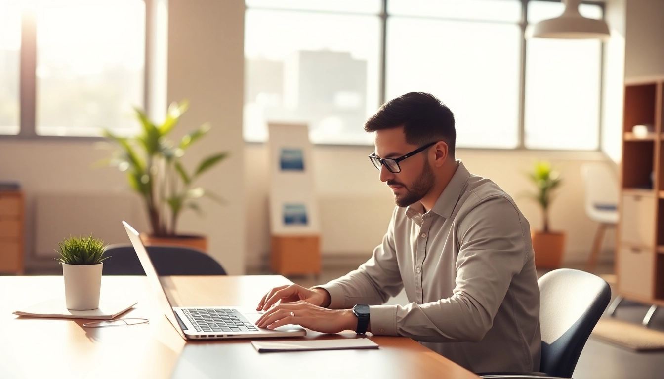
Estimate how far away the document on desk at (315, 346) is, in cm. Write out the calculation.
Edge pixels: (253, 347), (375, 343)
Actual size ≈ 25.5 cm
Size in the image = √((375 − 253)² + (347 − 343)²) = 122 px
Focal length ≈ 720 px
Distance = focal length × actual size ÷ size in the image = 720 × 25.5 ÷ 122 = 150.5 cm
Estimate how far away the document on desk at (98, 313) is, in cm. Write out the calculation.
Edge pixels: (17, 310), (123, 312)
Actual size ≈ 26.3 cm
Size in the image = √((123 − 17)² + (312 − 310)²) = 106 px
Distance = focal length × actual size ÷ size in the image = 720 × 26.3 ÷ 106 = 178.6 cm
